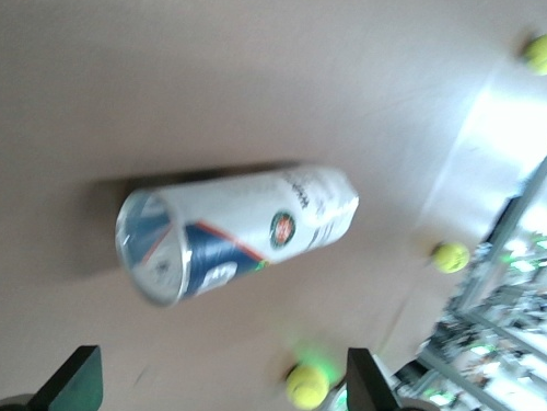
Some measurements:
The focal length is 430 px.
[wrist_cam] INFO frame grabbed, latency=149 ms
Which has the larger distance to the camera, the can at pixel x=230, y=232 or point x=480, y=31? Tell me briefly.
The farther one is point x=480, y=31.
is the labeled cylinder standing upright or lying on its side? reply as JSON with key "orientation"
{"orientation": "on its side"}
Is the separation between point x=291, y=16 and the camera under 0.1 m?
Nope.
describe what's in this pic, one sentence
A cylindrical container with a white and blue label on a pale floor, with a few yellow-green tennis balls around it and dark gripper tips at the bottom edge.
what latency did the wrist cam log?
149 ms
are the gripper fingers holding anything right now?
no, nothing between them
